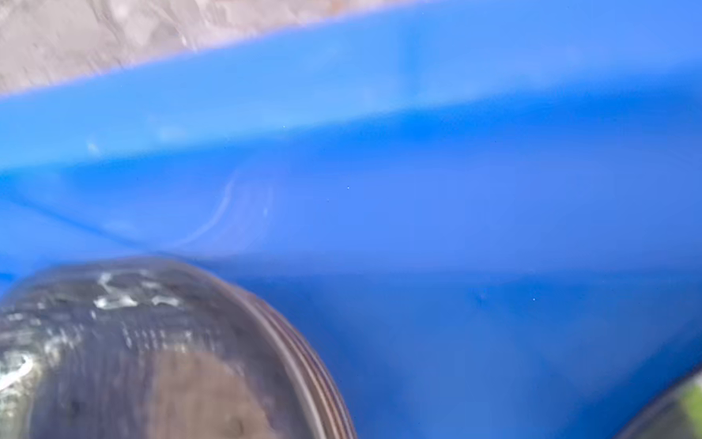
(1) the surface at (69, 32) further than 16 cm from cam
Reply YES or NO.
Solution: YES
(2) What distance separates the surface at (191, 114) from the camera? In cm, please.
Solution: ~6.8 cm
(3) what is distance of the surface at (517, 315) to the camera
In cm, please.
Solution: ~13.8 cm
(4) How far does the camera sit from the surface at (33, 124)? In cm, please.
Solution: ~7.7 cm
